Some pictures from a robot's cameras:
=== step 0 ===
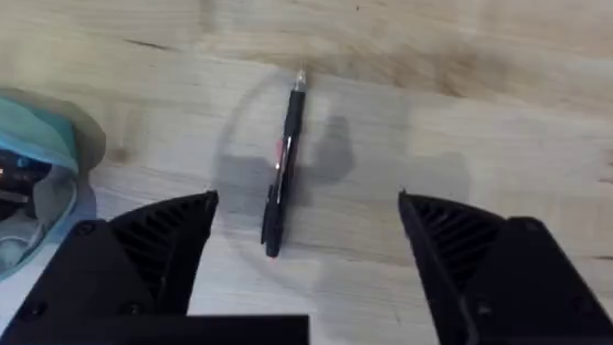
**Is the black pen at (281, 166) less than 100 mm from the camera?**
No

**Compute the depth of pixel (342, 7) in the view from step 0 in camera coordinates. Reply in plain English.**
I'd estimate 291 mm.

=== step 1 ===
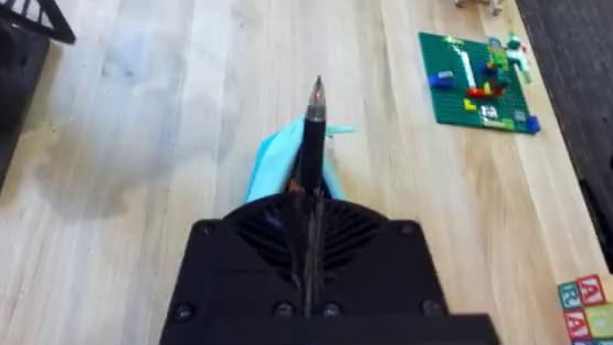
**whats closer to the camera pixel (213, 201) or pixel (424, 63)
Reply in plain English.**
Pixel (213, 201) is closer to the camera.

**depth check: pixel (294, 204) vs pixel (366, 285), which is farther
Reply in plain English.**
The farther one is pixel (294, 204).

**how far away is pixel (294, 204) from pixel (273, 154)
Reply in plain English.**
242 mm or so.

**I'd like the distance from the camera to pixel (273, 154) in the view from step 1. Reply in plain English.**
413 mm, roughly.

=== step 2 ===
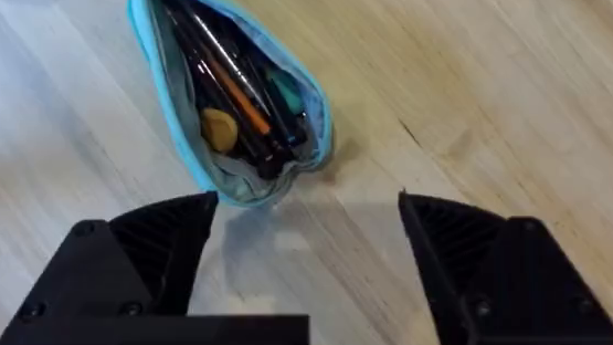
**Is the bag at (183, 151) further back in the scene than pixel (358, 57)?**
No

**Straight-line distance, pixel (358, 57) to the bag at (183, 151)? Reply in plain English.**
About 188 mm apart.

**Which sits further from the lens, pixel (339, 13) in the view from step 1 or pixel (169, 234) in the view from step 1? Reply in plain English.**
I think pixel (339, 13) in the view from step 1.

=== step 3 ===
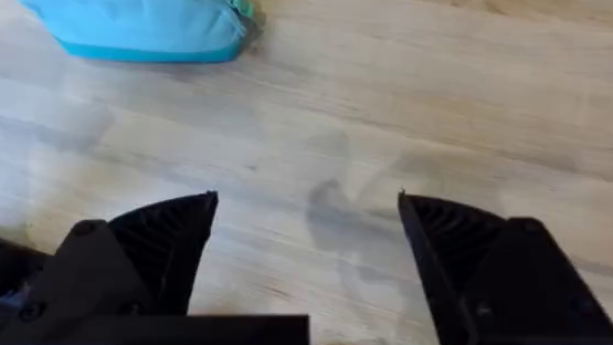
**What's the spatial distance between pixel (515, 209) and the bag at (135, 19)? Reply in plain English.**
That's roughly 418 mm.

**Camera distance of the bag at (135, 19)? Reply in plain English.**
Estimated at 394 mm.

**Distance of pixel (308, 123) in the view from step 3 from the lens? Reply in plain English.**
Around 434 mm.

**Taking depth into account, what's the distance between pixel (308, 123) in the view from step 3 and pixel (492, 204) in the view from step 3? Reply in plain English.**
About 204 mm, straight-line.

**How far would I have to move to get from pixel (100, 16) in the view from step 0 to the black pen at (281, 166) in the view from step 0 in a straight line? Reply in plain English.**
approx 170 mm

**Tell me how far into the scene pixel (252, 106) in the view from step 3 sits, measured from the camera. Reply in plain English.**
The camera is 445 mm from pixel (252, 106) in the view from step 3.

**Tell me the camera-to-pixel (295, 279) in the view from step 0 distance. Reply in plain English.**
322 mm or so.

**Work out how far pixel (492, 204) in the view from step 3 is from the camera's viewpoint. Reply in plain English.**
Close to 403 mm.

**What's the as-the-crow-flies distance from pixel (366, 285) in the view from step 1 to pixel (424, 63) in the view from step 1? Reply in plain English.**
The distance is about 524 mm.

